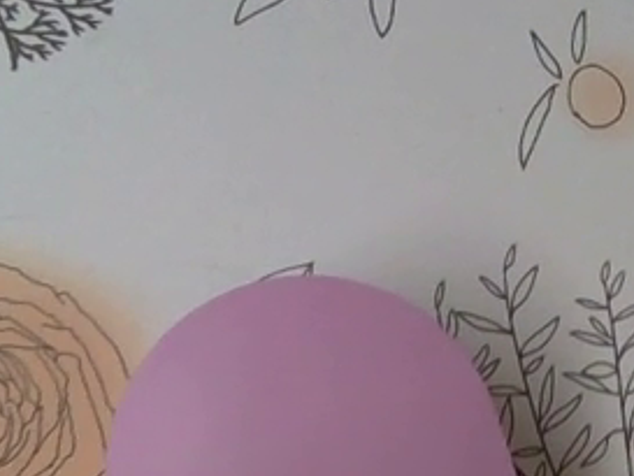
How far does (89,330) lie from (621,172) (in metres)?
0.071

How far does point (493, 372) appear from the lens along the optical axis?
11.3 cm

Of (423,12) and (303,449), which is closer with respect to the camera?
(303,449)

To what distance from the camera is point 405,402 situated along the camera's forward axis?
0.085m

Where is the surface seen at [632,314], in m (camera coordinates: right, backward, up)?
(0.041, -0.115, -0.010)

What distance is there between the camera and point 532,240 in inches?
4.59

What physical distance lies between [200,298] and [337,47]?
0.120ft

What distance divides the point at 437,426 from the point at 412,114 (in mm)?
48

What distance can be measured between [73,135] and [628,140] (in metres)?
0.071

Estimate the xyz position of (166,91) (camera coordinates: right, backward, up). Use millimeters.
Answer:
(-18, -119, 18)

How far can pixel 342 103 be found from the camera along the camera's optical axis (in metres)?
0.119

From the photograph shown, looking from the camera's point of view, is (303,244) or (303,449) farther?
(303,244)

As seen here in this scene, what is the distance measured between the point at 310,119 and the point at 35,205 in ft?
0.115

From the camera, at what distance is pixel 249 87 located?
119 millimetres

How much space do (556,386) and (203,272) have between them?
4.7 centimetres

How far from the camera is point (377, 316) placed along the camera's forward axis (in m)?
0.088

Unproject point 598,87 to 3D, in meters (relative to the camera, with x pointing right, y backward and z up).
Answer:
(0.037, -0.121, 0.020)

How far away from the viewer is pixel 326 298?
89 mm

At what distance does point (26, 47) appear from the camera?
11.9 centimetres

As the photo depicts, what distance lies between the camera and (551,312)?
115 millimetres
